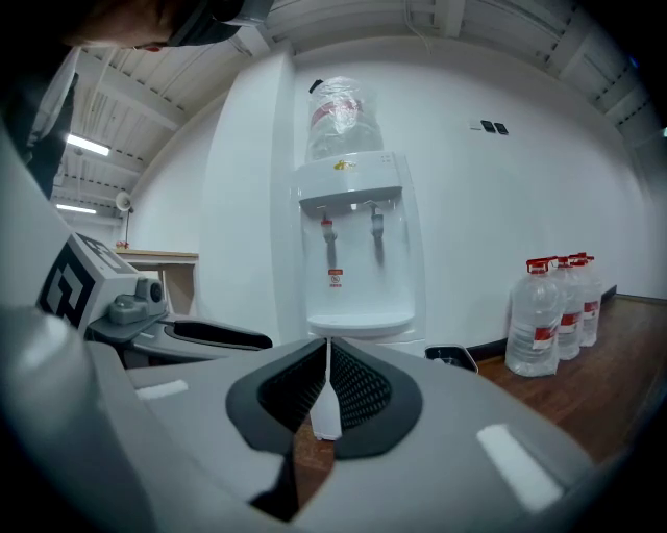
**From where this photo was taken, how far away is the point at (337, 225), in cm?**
It's roughly 36.7 centimeters from the lens.

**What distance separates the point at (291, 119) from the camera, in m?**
Around 0.784 meters.

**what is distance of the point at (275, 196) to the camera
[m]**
About 0.628 meters.

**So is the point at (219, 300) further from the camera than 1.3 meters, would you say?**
No

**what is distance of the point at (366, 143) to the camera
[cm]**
It's 38.0 centimeters away.

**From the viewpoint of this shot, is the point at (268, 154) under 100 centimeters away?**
Yes

